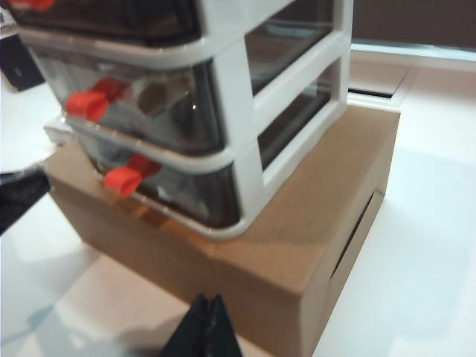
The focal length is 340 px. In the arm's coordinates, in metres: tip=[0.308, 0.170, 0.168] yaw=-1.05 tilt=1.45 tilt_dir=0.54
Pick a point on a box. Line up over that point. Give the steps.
Box: at (312, 245)
Where the gripper would land: below the picture
Error right in the picture: about 0.038 m
Error up in the picture: about 0.065 m
Picture right, in the arm's axes = (cos(yaw), sin(yaw)) = (cos(-1.05), sin(-1.05)) = (0.498, -0.867)
Picture up, in the arm's axes = (-sin(yaw), cos(yaw)) = (0.867, 0.498)
Move = error right * picture right + error up * picture up = 0.038 * (0.498, -0.867) + 0.065 * (0.867, 0.498) = (0.075, -0.001) m
Goal = tip + move = (0.308, 0.170) + (0.075, -0.001) = (0.383, 0.169) m
Length of the move = sqrt(0.075^2 + (-0.001)^2) = 0.075 m
Lined up already (within 0.02 m)? 0.075 >= 0.02, so no
